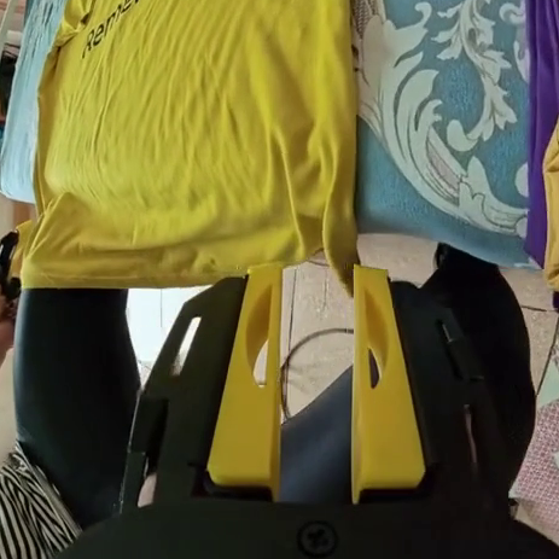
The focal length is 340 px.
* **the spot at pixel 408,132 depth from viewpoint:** 16.7 centimeters.
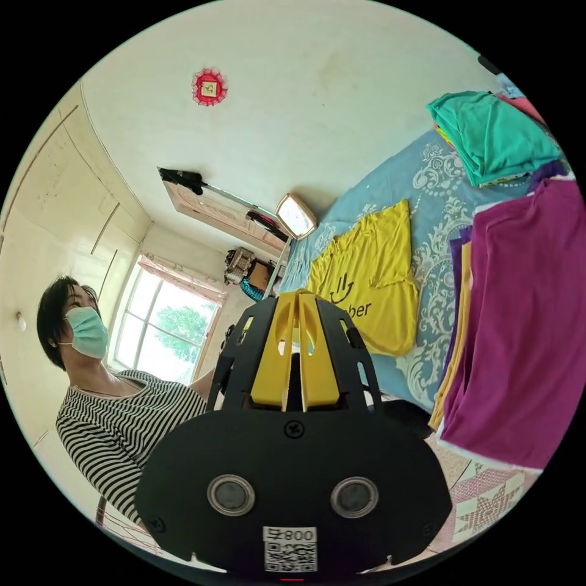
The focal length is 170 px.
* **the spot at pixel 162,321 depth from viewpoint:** 321.7 centimeters.
